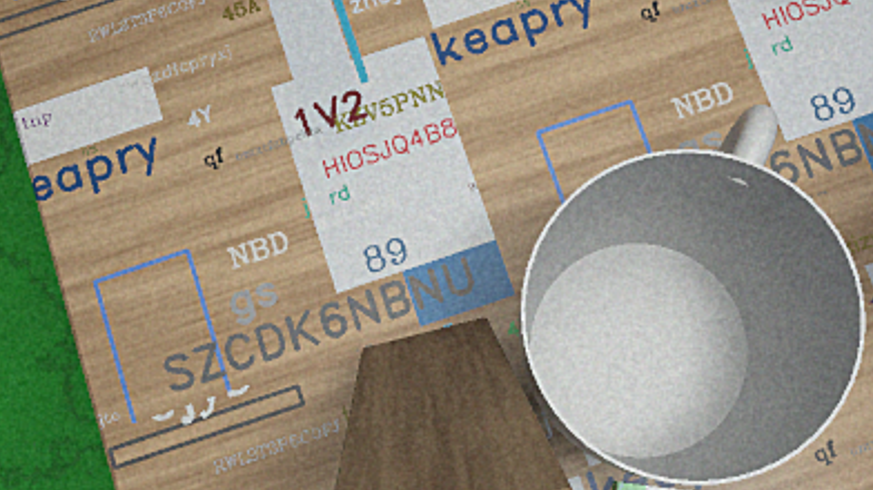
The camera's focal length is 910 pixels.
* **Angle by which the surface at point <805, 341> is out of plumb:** 4 deg
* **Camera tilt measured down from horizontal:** 76 deg
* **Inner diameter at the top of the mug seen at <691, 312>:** 89 mm
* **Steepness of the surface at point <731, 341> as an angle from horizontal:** 0 deg
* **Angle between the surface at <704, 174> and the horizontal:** 89 deg
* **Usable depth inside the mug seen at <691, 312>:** 83 mm
